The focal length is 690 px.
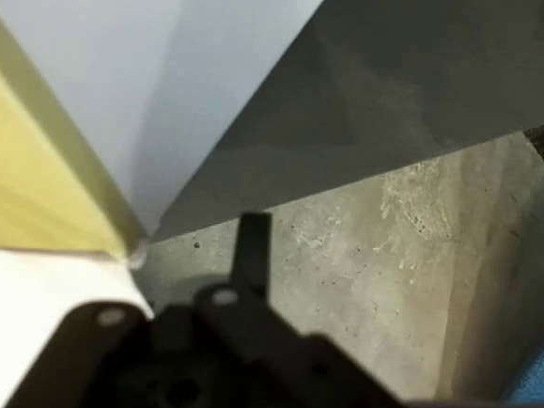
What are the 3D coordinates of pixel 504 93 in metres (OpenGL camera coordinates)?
(0.091, 0.043, -0.265)

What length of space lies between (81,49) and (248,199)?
0.265 metres

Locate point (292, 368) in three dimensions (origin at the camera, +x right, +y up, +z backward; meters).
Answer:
(0.003, -0.022, -0.095)

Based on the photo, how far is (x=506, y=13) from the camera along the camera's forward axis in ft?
0.786

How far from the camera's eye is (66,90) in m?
0.129

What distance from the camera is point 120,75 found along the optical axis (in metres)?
0.140

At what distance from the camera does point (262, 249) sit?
14.3cm

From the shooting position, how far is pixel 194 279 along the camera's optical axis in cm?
81.2

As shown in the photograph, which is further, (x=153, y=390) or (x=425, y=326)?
(x=425, y=326)

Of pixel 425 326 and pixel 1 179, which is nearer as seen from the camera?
pixel 1 179

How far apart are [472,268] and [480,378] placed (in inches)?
7.14

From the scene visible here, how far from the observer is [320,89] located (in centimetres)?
30.9

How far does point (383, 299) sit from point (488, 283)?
0.280 m

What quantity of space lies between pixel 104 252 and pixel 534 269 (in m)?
1.280

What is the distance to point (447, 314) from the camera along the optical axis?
1103mm

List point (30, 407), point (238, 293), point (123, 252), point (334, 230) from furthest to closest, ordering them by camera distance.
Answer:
point (334, 230), point (123, 252), point (238, 293), point (30, 407)

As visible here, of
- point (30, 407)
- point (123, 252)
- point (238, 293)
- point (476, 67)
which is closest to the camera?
point (30, 407)

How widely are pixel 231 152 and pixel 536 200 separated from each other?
3.769 ft

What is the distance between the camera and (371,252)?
101.6 cm

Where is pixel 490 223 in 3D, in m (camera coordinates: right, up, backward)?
(0.399, -0.035, -1.244)

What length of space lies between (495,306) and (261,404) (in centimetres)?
117.3

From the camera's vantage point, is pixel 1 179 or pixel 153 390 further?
pixel 1 179

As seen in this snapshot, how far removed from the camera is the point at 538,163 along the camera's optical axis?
1416 millimetres
